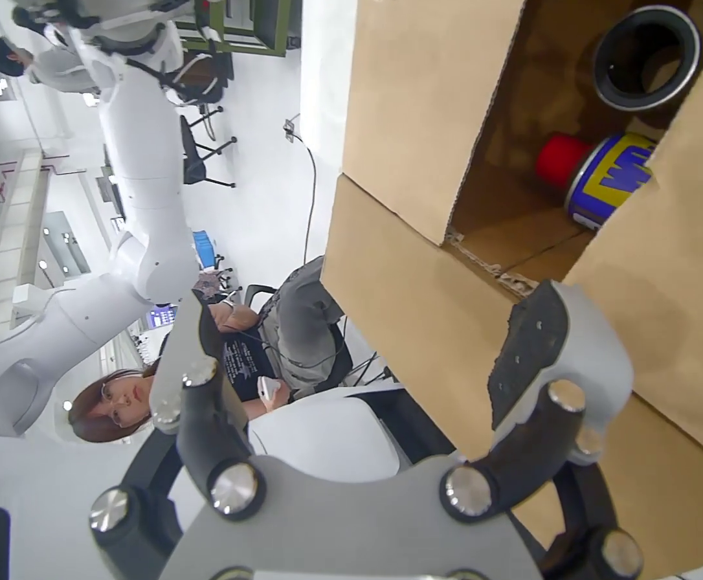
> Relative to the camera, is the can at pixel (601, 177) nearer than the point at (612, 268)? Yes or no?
No.
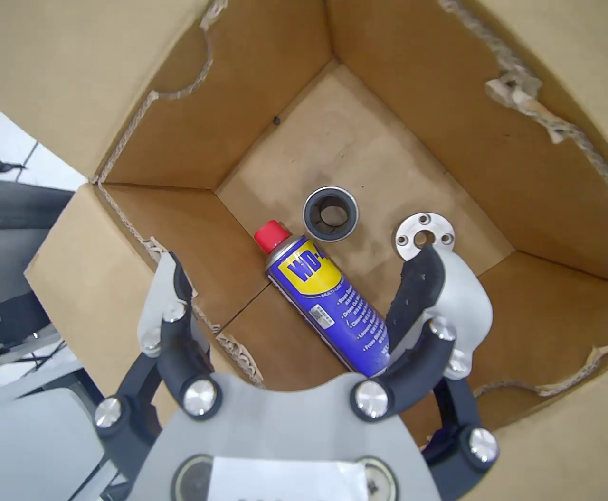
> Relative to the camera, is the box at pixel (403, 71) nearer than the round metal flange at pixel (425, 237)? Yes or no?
Yes.
